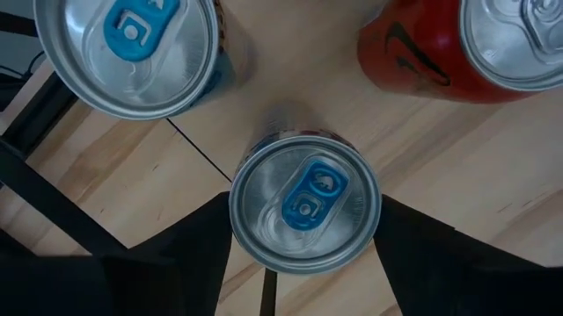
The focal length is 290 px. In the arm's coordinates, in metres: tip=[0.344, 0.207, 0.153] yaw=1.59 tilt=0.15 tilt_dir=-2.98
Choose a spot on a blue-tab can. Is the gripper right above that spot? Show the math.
Blue-tab can: at (304, 208)
Where the gripper would land: (309, 210)
Offset right in the image ≈ -0.003 m
Offset up in the image ≈ 0.006 m
Image right, in the arm's axes = (cos(yaw), sin(yaw)) = (cos(1.59), sin(1.59)) = (-0.019, 1.000)
Image up, in the arm's axes = (-sin(yaw), cos(yaw)) = (-1.000, -0.019)
Move = offset right * image right + offset up * image up = -0.003 * (-0.019, 1.000) + 0.006 * (-1.000, -0.019) = (-0.006, -0.003) m
Goal = tip + move = (0.344, 0.207) + (-0.006, -0.003) = (0.338, 0.204) m
Length of the move = sqrt((-0.006)^2 + (-0.003)^2) = 0.007 m
Lined up (within 0.02 m)? 0.007 < 0.02, so yes
